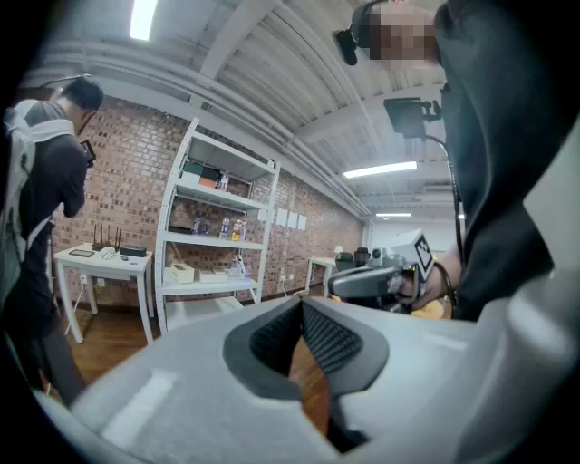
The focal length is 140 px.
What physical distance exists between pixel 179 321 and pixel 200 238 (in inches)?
33.67

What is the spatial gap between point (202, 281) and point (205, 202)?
0.948 meters

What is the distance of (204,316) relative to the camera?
1.144 m

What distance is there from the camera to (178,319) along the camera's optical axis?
93.8 centimetres

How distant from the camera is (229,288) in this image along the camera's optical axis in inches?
47.16

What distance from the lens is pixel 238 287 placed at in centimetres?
127.9

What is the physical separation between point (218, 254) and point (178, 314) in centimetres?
86.6

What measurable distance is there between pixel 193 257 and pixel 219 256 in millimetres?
343

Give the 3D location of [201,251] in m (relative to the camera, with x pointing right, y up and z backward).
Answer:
(-1.152, -0.255, -1.499)

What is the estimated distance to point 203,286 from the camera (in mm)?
1022

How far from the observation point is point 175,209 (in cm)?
125.8

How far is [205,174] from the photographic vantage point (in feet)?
3.361

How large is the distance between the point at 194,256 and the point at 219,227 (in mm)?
482

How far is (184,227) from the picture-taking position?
4.416 ft

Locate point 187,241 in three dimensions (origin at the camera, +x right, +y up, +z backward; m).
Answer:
(-0.821, -0.080, -0.889)

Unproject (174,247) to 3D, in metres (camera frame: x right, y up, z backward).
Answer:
(-1.356, -0.191, -1.249)

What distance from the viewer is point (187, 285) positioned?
92.4cm
